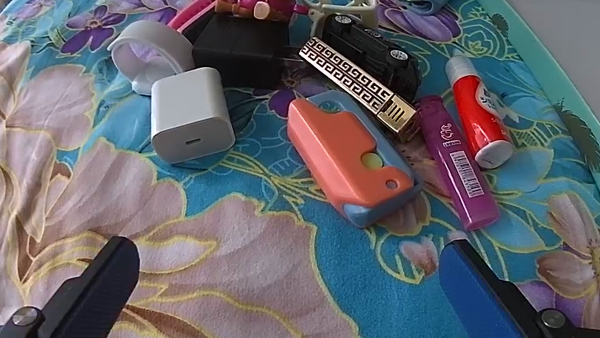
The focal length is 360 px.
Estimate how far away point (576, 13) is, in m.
0.253
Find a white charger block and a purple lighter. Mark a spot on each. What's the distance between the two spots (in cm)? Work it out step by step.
White charger block: pixel (190, 108), depth ≈ 18.0 cm
Purple lighter: pixel (477, 208), depth ≈ 14.7 cm
Gap across the image ≈ 14.5 cm
Depth gap = 18.0 − 14.7 = 3.3 cm
Distance = √(gap across the image² + depth gap²) = √(14.5² + 3.3²) = 14.9 cm
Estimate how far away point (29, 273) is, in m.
0.151
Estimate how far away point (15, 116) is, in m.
0.224
